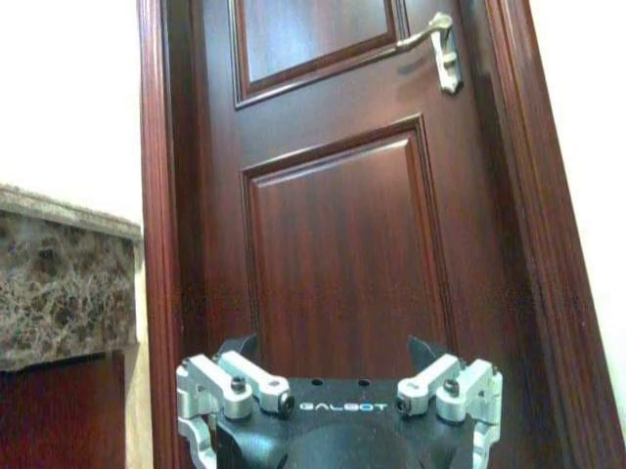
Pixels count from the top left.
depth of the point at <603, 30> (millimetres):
548
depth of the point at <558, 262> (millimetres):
515
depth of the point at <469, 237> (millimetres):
657
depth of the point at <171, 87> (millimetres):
778
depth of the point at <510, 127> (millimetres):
568
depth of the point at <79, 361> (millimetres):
599
